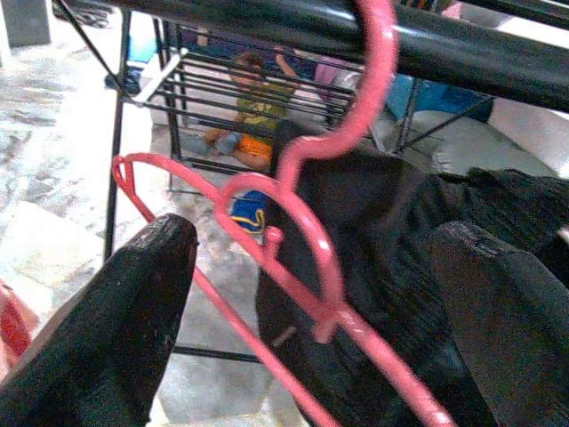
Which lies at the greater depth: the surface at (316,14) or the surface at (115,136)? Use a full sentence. Of the pair the surface at (316,14) and the surface at (115,136), the one farther out is the surface at (115,136).
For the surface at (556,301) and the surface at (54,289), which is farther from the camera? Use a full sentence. Between the surface at (54,289) and the surface at (556,301), the one that lies farther from the camera is the surface at (54,289).
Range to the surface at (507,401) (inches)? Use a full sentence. The surface at (507,401) appears at a camera distance of 2.6 inches.
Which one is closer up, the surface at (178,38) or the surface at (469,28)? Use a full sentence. Comparing the surface at (178,38) and the surface at (469,28), the smaller distance from the camera belongs to the surface at (469,28).
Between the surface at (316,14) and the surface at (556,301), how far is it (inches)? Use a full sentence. The distance from the surface at (556,301) to the surface at (316,14) is 3.5 inches.
